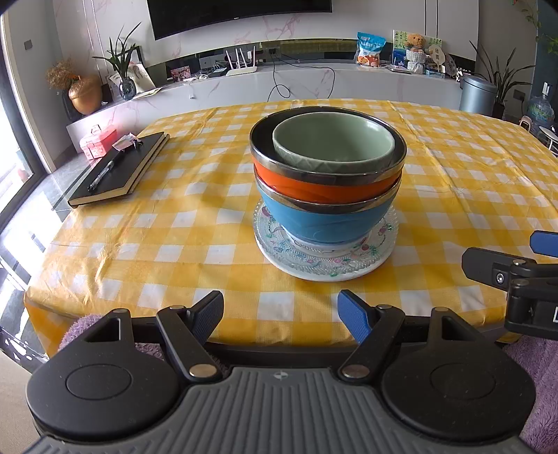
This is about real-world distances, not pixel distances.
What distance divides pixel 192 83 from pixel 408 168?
64.15 inches

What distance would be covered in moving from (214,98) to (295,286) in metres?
1.664

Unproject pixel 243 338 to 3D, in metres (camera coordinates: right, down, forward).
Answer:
(-0.030, 0.087, 0.203)

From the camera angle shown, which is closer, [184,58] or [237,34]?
[237,34]

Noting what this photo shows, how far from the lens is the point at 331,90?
145.9 centimetres

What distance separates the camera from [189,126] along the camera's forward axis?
0.551 metres

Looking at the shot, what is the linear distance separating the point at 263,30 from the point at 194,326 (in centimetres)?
192.7

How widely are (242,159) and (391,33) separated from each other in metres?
1.770

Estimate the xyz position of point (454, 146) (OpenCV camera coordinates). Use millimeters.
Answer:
(340, -169, 403)

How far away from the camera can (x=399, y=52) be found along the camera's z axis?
1375mm

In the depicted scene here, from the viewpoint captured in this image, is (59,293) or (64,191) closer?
(59,293)

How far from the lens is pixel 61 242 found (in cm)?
31.4

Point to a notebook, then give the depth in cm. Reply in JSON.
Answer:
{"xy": [118, 171], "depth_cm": 39.4}

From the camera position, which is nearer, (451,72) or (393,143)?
(393,143)

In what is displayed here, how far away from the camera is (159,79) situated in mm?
1666

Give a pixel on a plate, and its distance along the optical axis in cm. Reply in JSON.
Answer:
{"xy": [324, 260], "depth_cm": 23.5}

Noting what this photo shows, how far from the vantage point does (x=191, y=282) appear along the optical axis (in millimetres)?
247

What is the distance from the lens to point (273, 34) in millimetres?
1409

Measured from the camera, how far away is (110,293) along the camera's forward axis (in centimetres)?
24.3
